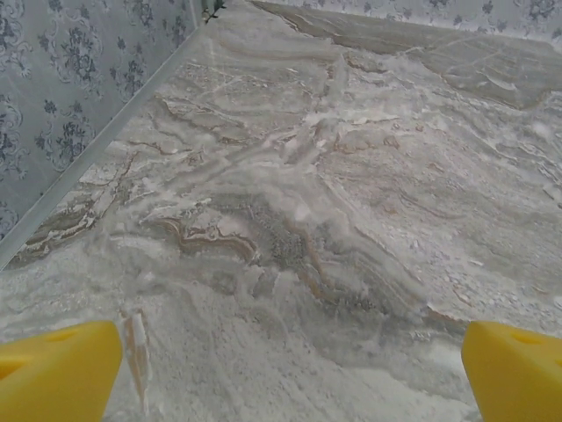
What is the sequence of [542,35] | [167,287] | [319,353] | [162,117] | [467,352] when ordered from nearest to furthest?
[467,352], [319,353], [167,287], [162,117], [542,35]

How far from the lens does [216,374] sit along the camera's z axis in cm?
19.2

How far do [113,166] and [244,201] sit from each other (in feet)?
0.385

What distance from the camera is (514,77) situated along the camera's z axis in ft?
1.173

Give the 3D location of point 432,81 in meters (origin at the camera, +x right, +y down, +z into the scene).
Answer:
(0.152, -0.135, 0.354)

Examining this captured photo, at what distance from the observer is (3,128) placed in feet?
0.912

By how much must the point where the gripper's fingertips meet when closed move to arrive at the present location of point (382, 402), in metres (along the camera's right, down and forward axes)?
(0.051, 0.068, 0.091)

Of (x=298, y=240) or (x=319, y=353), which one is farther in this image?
(x=298, y=240)

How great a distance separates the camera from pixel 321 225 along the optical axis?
0.821 feet

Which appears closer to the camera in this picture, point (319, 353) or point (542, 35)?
point (319, 353)

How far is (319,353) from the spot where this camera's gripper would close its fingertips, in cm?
11.7

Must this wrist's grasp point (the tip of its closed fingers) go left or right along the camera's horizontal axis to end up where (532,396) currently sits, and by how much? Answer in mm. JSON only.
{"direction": "right", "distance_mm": 48}

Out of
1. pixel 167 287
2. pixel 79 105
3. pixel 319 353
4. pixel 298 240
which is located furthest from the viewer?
pixel 79 105

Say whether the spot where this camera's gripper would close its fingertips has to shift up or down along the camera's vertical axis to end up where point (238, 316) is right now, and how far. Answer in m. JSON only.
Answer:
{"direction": "down", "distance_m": 0.029}

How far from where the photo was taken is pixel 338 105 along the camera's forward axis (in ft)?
1.085

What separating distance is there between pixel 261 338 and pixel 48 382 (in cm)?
14.6

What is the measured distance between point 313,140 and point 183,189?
0.119m

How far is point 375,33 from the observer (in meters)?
0.409

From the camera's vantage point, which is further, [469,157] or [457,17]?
[457,17]

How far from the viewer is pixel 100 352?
3.35 inches

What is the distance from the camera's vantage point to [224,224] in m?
0.251

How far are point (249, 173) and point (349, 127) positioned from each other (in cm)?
10.3

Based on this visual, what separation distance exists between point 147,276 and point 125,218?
0.178ft

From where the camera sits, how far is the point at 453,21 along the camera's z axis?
438mm

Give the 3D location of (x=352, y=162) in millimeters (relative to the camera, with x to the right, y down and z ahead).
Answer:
(56, -41, 287)

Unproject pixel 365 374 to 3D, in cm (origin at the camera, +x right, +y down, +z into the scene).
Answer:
(4.5, 9.1, 19.2)

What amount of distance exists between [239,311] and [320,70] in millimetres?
268
